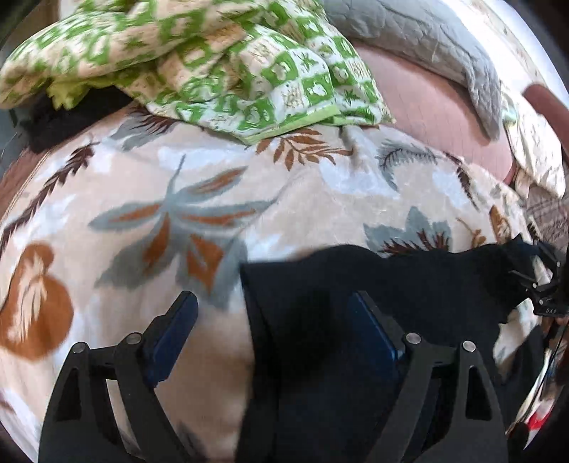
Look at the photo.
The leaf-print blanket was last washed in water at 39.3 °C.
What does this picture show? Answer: A robot gripper's dark fingers reach toward a plain black garment lying on a cream leaf-print blanket, with other cloths piled around it.
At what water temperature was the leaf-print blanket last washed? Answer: 39.3 °C
Length of the straight line joining the green-and-white checked cloth at pixel (213, 61) and the leaf-patterned blanket at pixel (178, 221)? Answer: about 7.5 inches
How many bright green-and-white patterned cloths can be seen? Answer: Just one
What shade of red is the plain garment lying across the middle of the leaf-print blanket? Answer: The garment isn't red; it is black.
